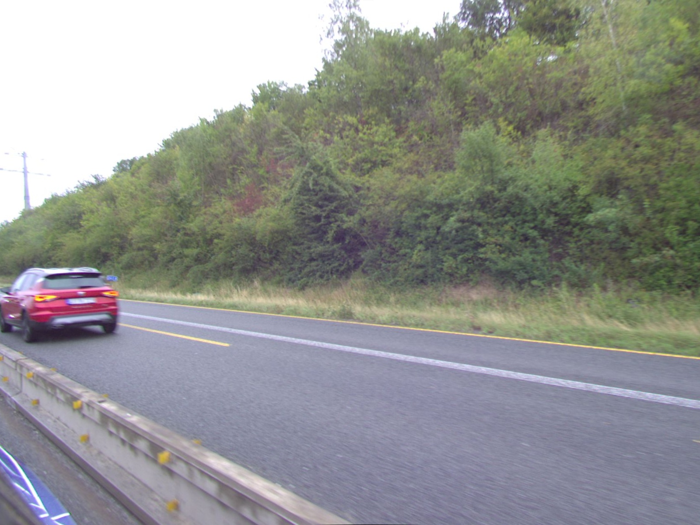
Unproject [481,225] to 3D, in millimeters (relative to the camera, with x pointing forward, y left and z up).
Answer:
(13165, -4050, 1116)

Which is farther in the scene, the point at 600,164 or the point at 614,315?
the point at 600,164

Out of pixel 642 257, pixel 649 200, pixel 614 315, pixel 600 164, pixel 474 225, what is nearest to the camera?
pixel 614 315

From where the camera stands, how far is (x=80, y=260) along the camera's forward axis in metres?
38.4

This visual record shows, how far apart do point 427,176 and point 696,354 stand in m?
10.7

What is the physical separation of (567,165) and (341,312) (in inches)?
319

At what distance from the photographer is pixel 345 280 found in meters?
17.3

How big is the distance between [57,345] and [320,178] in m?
10.1

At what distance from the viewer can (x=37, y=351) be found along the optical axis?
8515 mm

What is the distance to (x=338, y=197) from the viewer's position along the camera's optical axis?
17756 mm

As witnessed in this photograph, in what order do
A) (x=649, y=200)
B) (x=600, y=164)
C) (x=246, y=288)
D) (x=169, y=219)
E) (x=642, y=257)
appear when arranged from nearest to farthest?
(x=649, y=200) < (x=642, y=257) < (x=600, y=164) < (x=246, y=288) < (x=169, y=219)

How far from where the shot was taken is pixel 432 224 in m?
14.6

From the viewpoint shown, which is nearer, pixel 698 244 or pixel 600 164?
pixel 698 244

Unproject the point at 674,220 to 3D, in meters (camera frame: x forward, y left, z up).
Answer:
(9.66, -7.45, 0.94)

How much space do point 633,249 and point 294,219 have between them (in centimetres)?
1219

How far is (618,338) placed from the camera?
306 inches

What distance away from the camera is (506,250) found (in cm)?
1253

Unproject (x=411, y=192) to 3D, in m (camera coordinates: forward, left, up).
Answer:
(14.98, -2.14, 2.34)

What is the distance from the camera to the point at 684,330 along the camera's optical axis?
761cm

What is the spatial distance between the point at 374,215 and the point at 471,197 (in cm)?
440

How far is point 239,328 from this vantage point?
10.8 metres

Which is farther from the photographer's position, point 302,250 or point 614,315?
point 302,250

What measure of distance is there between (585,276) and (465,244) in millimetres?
3507
